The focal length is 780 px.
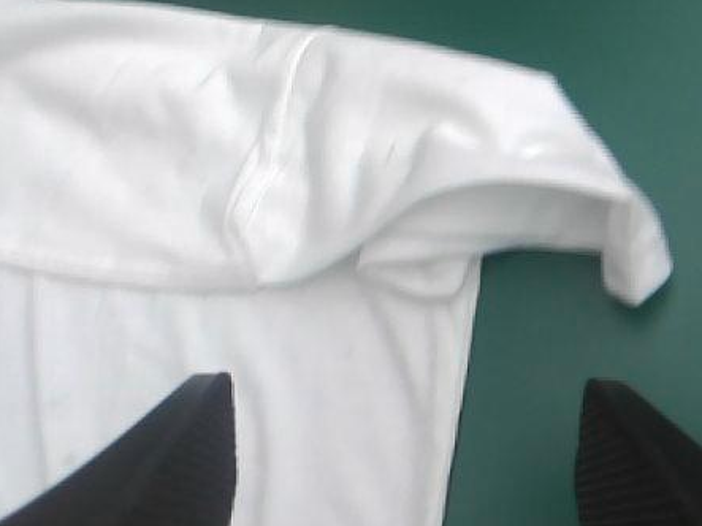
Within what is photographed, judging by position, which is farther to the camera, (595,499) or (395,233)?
(395,233)

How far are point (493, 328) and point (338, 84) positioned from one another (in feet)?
0.394

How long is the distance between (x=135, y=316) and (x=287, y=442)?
0.291 feet

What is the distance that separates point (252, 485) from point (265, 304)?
0.068 m

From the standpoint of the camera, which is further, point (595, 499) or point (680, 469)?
point (595, 499)

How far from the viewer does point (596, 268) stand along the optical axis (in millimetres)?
273

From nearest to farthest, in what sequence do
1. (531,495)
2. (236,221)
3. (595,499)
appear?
1. (595,499)
2. (531,495)
3. (236,221)

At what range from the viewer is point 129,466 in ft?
0.302

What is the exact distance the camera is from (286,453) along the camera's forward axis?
0.974 ft

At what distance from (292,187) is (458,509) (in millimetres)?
139

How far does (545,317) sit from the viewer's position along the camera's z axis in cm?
27.5

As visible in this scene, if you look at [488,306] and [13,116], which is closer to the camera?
[488,306]

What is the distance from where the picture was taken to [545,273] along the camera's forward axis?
0.278 meters

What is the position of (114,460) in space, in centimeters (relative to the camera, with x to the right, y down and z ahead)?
(-2.7, 2.3, 9.4)

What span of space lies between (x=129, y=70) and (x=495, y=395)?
22.2 cm

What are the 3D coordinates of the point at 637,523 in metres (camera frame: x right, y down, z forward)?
(0.035, 0.032, 0.096)

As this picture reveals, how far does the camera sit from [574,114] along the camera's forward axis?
11.19 inches

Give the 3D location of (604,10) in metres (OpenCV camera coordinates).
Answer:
(0.098, -0.098, 0.294)

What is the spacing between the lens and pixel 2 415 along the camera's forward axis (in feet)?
1.112

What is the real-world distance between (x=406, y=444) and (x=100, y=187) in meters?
0.177

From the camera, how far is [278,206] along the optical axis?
0.321 m

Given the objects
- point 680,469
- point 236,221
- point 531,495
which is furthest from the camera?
point 236,221

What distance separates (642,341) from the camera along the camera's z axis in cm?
26.0
